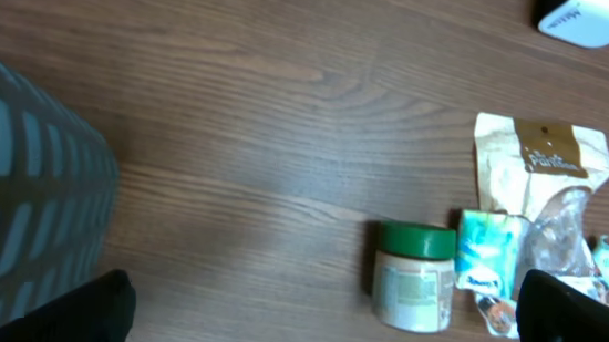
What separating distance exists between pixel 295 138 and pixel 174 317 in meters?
0.19

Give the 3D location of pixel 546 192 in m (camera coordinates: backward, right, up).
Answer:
(-0.360, 0.246, -0.021)

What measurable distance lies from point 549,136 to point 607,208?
12.0 cm

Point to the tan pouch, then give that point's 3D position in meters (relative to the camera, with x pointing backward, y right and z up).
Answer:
(529,186), at (-0.360, 0.229, -0.016)

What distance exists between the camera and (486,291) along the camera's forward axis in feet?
1.12

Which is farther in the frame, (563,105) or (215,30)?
(563,105)

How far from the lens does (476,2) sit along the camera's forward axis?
38.0 cm

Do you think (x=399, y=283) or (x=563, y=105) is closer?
(x=399, y=283)

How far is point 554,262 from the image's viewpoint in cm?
35.7

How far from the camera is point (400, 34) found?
363mm

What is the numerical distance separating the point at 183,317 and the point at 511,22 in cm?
45.0

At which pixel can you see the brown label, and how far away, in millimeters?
[550, 147], 373 millimeters

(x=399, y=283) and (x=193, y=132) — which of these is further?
(x=193, y=132)

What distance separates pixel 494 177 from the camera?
1.200ft

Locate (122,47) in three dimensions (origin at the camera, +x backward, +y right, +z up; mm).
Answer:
(-314, -160, 109)

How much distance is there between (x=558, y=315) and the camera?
0.256ft

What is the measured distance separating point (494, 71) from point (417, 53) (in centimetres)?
9.1

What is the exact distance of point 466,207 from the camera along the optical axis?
0.37 m

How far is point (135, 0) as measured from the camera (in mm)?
316
